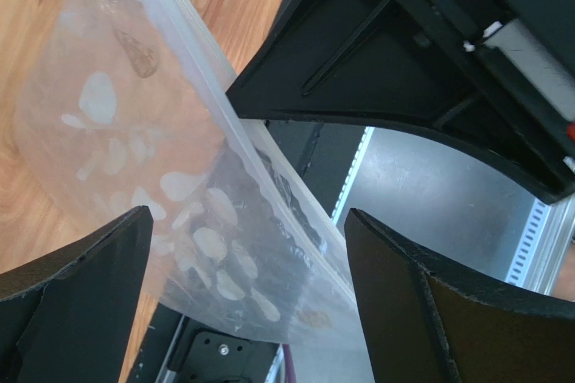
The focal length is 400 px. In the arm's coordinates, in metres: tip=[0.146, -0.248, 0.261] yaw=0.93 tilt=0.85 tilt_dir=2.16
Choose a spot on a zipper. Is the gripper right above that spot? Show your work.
Zipper: at (213, 82)
Where the gripper would land: (155, 165)
Offset right in the image ≈ -0.007 m, after correcting for the viewing angle (in raw pixels, the point is right of the landing spot)
Offset up in the image ≈ 0.052 m
Image right, in the arm's axes = (cos(yaw), sin(yaw)) = (cos(0.93), sin(0.93)) = (0.598, 0.802)
Image up, in the arm's axes = (-sin(yaw), cos(yaw)) = (-0.802, 0.598)
Move = offset right · image right + offset up · image up = -0.007 · (0.598, 0.802) + 0.052 · (-0.802, 0.598) = (-0.046, 0.025) m
New position = tip + move = (0.146, -0.248) + (-0.046, 0.025) = (0.100, -0.223) m
Length of the move = √((-0.046)² + 0.025²) = 0.052 m
Lined up (within 0.02 m)? 0.052 ≥ 0.02, so no
